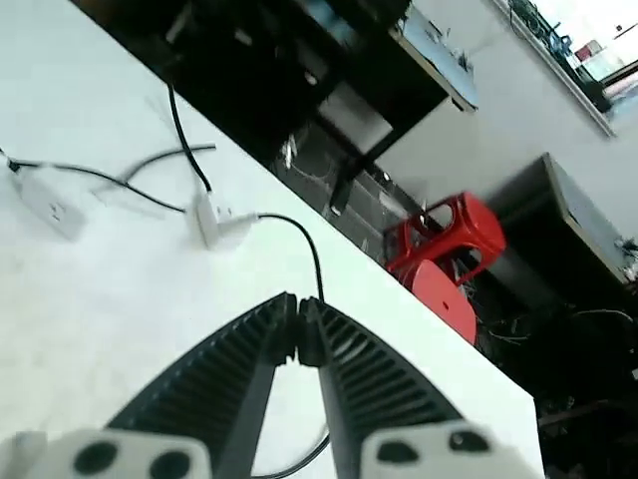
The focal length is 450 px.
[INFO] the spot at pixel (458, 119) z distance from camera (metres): 2.04
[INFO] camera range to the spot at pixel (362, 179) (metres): 2.00
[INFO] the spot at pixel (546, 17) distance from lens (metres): 1.77
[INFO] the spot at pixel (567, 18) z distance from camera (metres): 1.76
